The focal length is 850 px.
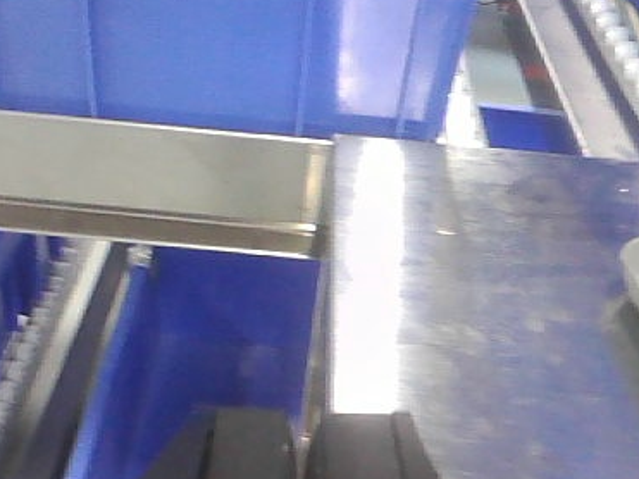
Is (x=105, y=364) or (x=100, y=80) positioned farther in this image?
(x=105, y=364)

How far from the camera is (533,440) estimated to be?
309mm

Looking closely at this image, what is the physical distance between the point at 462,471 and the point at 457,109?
0.410 m

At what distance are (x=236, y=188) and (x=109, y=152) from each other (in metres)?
0.087

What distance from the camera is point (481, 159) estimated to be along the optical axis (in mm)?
527

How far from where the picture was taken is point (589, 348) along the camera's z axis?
0.362 metres

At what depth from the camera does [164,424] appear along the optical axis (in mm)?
1008

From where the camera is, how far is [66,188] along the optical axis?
0.580 m

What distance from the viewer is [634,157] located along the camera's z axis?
0.569 m

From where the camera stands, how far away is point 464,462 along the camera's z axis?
29.5 cm

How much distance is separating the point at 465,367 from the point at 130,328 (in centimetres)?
67.5

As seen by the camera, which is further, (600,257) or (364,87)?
(364,87)

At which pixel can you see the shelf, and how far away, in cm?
(42, 169), 57.0 cm

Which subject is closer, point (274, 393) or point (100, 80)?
point (100, 80)

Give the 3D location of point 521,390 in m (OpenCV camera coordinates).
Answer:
(0.078, 0.058, 0.334)

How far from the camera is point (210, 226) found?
598 millimetres

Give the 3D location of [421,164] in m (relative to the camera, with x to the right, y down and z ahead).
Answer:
(0.061, -0.045, 0.513)

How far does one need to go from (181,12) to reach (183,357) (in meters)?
0.682
